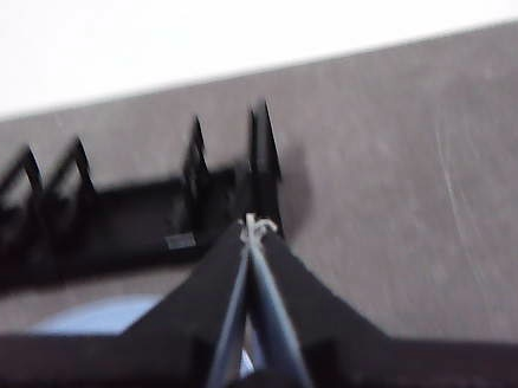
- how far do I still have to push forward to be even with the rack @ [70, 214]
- 11.8 inches along the approach axis.
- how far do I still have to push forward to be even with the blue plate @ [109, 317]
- 7.2 inches along the approach axis.
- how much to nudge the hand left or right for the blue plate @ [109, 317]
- 4.0 inches left, approximately.
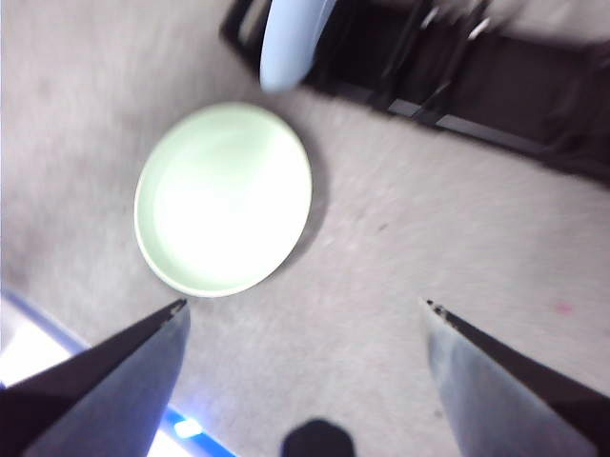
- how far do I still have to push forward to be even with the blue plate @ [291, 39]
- 8.7 inches along the approach axis.
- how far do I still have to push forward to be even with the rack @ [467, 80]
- 11.9 inches along the approach axis.
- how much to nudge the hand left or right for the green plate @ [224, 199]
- 3.7 inches left, approximately.
